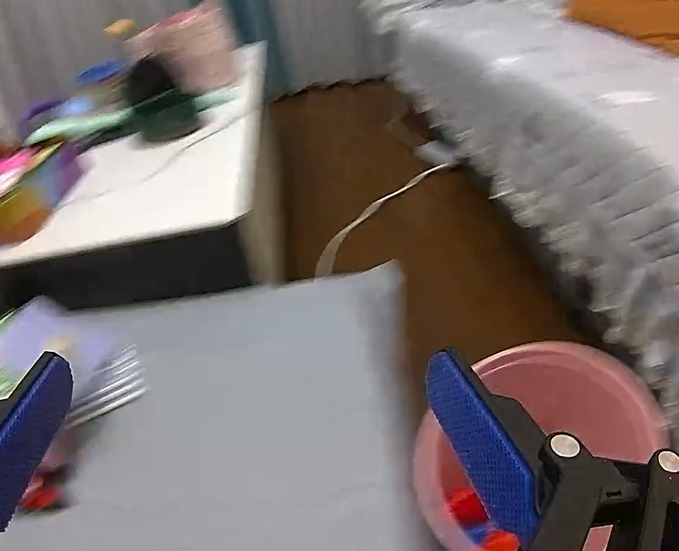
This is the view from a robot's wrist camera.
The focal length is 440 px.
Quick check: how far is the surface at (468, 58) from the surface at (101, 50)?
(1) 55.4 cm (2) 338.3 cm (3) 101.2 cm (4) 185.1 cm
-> (4)
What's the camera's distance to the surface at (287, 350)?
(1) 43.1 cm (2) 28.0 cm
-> (1)
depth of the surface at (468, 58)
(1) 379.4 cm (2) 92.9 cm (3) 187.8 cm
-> (2)
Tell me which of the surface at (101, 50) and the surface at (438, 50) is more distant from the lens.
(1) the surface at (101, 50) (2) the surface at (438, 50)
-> (1)
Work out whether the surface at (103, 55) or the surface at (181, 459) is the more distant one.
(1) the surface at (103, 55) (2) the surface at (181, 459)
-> (1)
